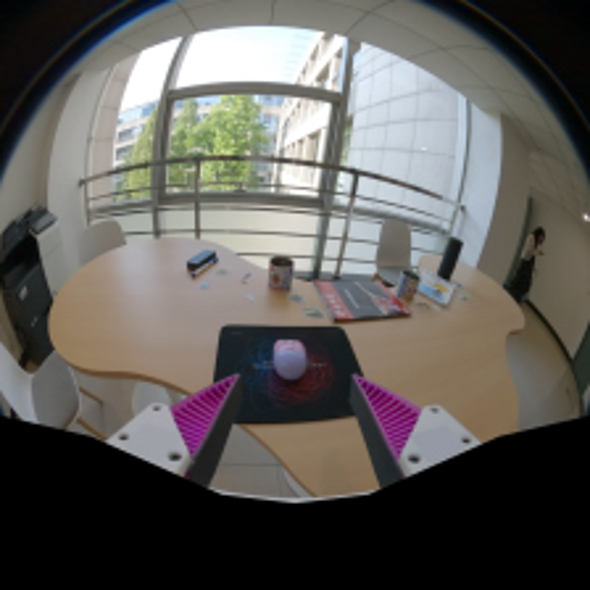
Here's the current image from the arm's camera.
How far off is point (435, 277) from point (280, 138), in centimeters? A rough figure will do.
154 centimeters
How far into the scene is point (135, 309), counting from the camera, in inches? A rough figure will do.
20 inches
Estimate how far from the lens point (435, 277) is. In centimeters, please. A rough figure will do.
94 centimeters
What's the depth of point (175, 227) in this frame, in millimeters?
1789 millimeters
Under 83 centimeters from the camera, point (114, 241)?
no
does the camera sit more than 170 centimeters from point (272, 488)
no
